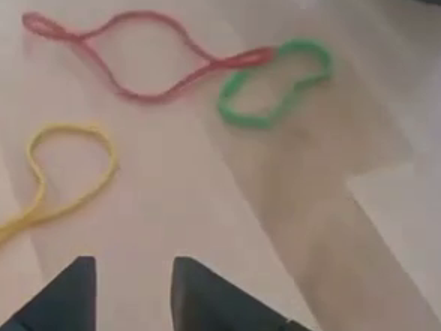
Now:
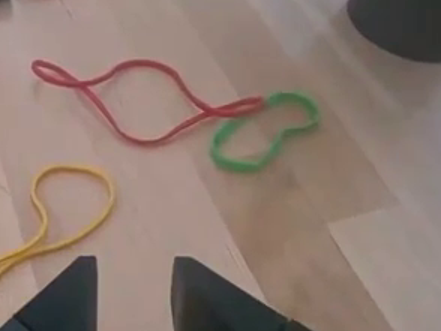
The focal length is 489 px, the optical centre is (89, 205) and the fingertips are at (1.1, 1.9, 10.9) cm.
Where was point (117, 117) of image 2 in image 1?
[116, 72]
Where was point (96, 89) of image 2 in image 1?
[93, 42]
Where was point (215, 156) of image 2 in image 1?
[222, 111]
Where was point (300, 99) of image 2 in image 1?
[313, 48]
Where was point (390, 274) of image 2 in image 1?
[415, 233]
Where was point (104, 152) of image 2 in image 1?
[103, 109]
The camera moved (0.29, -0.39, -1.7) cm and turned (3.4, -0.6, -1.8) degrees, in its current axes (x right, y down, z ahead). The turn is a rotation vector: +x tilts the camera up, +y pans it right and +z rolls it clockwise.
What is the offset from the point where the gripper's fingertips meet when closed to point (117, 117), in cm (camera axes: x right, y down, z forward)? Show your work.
Match in image 1: (116, 72)
Lens distortion: small, but the point shifts too little to triangulate reliably
Estimated depth ≈ 26.3 cm
Right of the camera = (x - centre x) × depth / focal length = (117 - 89) × 26.3 / 489 = 1.5 cm
Down from the camera = (y - centre y) × depth / focal length = (117 - 205) × 26.3 / 489 = -4.7 cm
From the fingertips = (right, down, depth) - fingertips = (1.5, -4.7, 26.3) - (1.1, 1.9, 10.9) = (0.4, -6.6, 15.4) cm
Between the fingers? no
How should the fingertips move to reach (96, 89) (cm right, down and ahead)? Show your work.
Match in image 1: (93, 42)
Lens distortion: small
With the camera's turn undone = (93, 42) rotated by (-3.4, 0.6, 1.8) degrees = (103, 74)
Disparity in y = 74 - 89 = -15 px
Pixels from centre = 74 - 205 = -131 px
Depth = (focal length × move down - pixels from centre × move ahead) / disparity = (489 × (-0.39) - (-131) × (-1.7)) / (-15) = (-190.71 - 222.7) / (-15) = -413.41 / (-15) = 27.6 cm
Right of the camera = (x - centre x) × depth / focal length = (96 - 89) × 27.6 / 489 = 0.4 cm
Down from the camera = (y - centre y) × depth / focal length = (89 - 205) × 27.6 / 489 = -6.5 cm
From the fingertips = (right, down, depth) - fingertips = (0.4, -6.5, 27.6) - (1.1, 1.9, 10.9) = (-0.7, -8.4, 16.7) cm
Between the fingers? no
